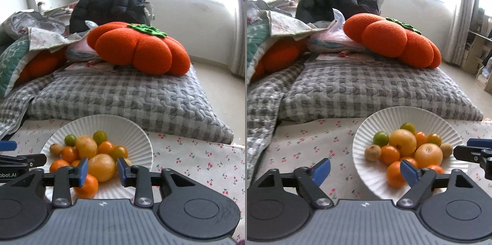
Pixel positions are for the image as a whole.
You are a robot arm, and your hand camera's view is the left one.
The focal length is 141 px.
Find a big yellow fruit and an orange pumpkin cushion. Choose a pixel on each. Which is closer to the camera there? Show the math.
Big yellow fruit: at (102, 167), depth ≈ 21.2 cm
Orange pumpkin cushion: at (139, 53), depth ≈ 32.4 cm
Depths: 21.2 < 32.4
Answer: big yellow fruit
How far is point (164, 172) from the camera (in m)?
0.08
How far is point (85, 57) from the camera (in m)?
0.51
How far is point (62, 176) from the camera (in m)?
0.08
